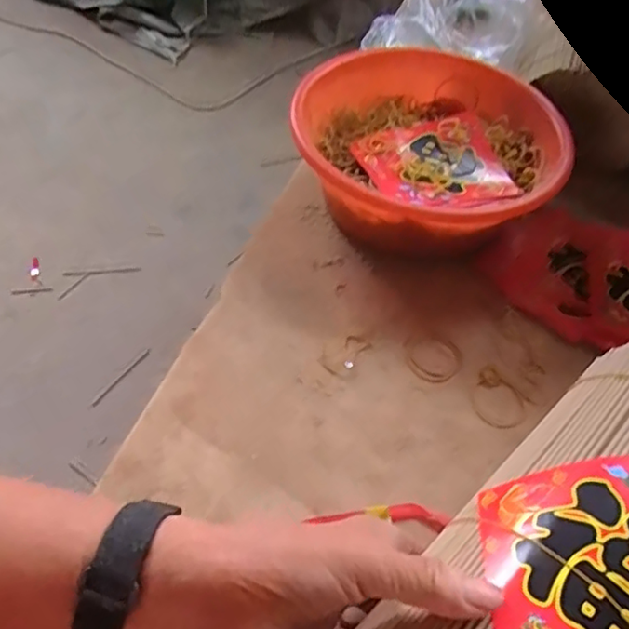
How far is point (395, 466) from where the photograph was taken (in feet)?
1.44

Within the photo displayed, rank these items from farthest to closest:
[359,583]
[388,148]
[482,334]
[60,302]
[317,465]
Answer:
[60,302] > [388,148] > [482,334] > [317,465] > [359,583]

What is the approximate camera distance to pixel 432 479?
43.5 centimetres

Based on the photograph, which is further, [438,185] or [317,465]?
[438,185]

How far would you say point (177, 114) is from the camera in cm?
146.3

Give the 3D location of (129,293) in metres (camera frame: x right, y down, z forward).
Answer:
(-0.338, -0.038, 1.087)

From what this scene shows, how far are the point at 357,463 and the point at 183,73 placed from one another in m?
1.50

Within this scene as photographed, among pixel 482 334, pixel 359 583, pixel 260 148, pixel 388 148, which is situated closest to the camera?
pixel 359 583

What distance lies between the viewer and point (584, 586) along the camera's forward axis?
27.7 cm

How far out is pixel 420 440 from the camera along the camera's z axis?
45.5 centimetres

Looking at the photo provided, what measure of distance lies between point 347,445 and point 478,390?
12.3cm

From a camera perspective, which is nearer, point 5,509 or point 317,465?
point 5,509

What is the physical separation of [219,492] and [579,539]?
0.24 metres

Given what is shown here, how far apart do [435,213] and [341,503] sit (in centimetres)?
25.2

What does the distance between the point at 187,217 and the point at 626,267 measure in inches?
34.63

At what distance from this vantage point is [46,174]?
1324 mm

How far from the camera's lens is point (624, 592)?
10.93 inches

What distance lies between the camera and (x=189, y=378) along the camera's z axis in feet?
1.53

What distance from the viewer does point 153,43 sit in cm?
174.2

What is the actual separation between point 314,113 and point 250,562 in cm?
47.0

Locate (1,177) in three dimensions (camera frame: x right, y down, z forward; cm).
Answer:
(-67.4, -29.5, 127.8)

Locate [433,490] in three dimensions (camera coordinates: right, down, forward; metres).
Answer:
(0.086, 0.128, 0.429)

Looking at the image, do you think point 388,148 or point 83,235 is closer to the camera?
point 388,148
